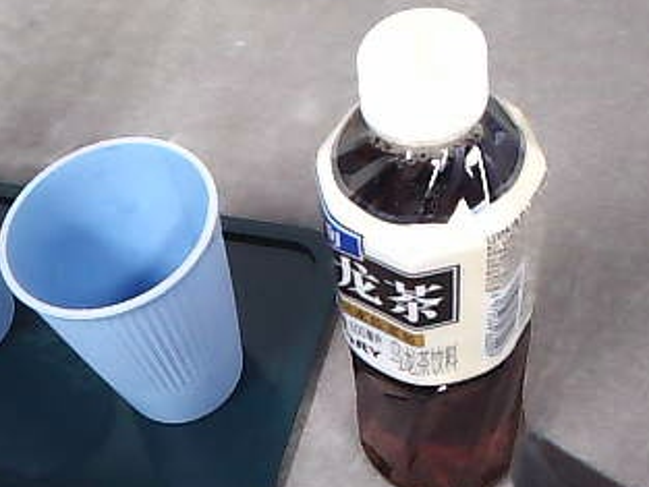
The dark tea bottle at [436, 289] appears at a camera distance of 0.25 m.
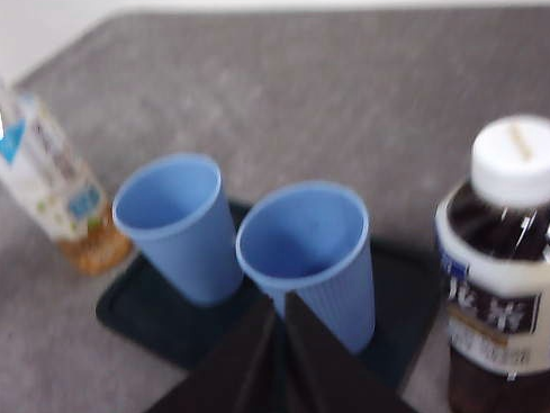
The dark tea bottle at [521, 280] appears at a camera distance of 0.19 m.
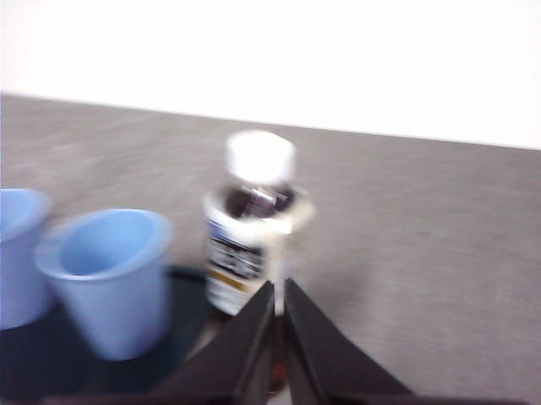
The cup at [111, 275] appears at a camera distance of 0.26 m.
